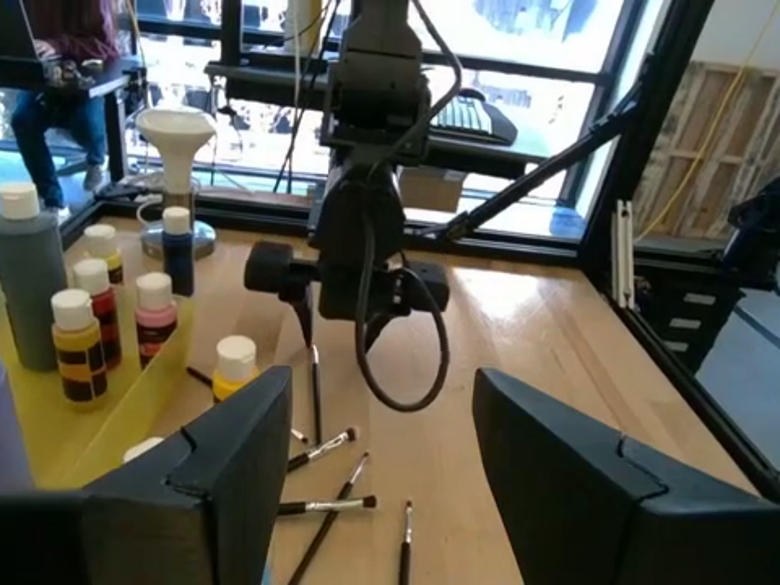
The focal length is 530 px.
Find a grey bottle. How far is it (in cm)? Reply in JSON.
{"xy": [23, 228], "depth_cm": 40.3}
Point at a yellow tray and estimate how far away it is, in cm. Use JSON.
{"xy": [73, 437], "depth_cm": 40.5}
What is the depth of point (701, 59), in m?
2.88
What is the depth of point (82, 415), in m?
0.43
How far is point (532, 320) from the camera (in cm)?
64.0
